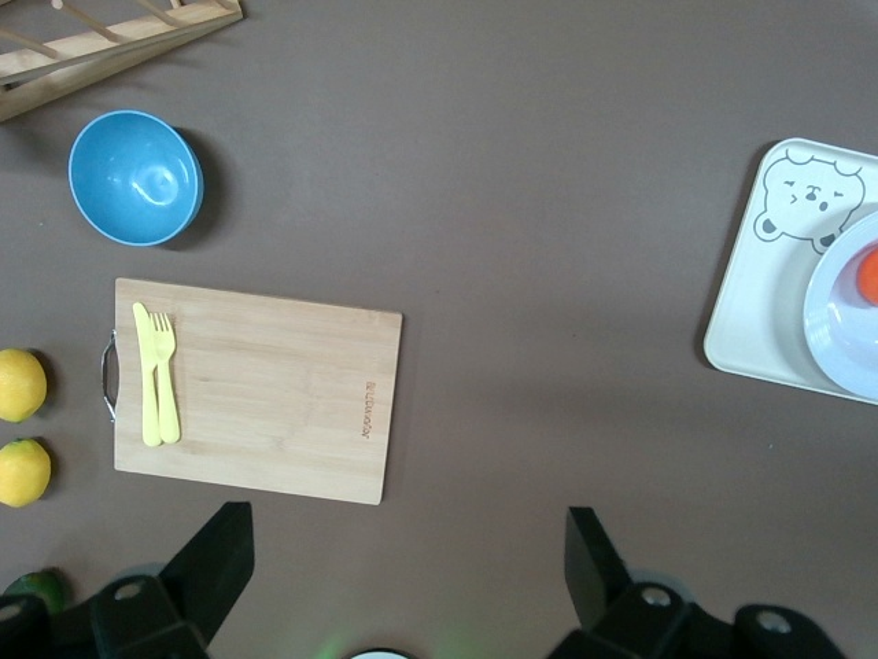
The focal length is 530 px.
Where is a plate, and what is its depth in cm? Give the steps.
Location: (840, 331)
Endpoints: (840, 236), (840, 385)
Size in pixels = 385 - 236 = 149 px
Real size ~ 17.2 cm
Distance = focal length * real size / size in pixels = 530 * 17.2 / 149 = 61.2 cm
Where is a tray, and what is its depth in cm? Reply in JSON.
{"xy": [768, 294], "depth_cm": 60.6}
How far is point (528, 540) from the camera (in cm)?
67.2
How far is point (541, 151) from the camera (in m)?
0.584
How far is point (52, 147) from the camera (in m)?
0.587
